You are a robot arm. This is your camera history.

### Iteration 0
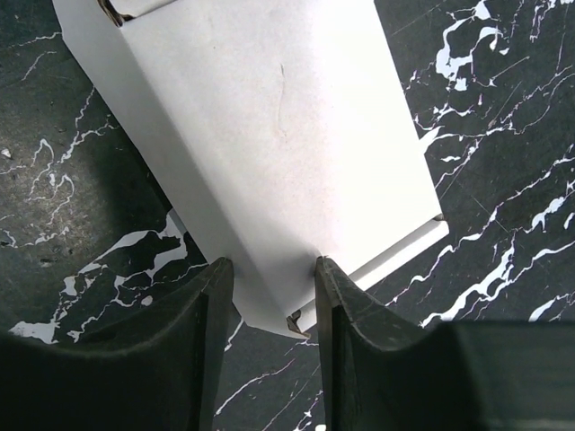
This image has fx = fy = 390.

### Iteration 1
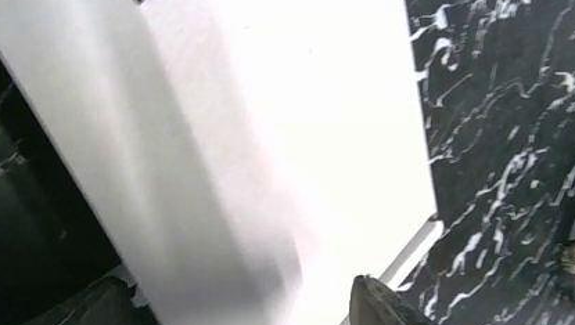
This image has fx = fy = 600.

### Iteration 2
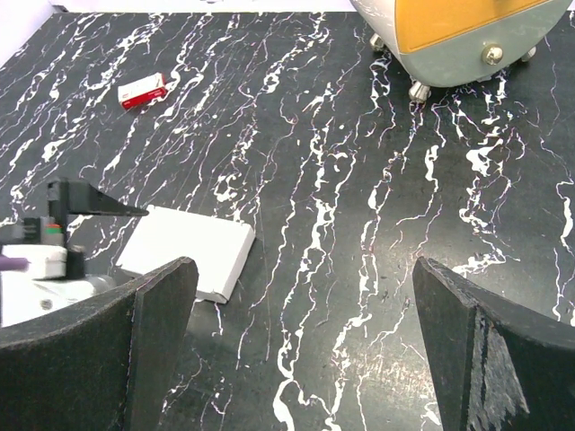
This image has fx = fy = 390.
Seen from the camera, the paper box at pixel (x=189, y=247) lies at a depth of 42.3 cm.
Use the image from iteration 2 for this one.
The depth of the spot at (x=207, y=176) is 51.1 cm.
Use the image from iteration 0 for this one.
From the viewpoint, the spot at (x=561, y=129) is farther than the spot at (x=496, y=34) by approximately 3.3 cm.
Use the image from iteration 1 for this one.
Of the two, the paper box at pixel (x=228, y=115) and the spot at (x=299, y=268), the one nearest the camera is the paper box at pixel (x=228, y=115).
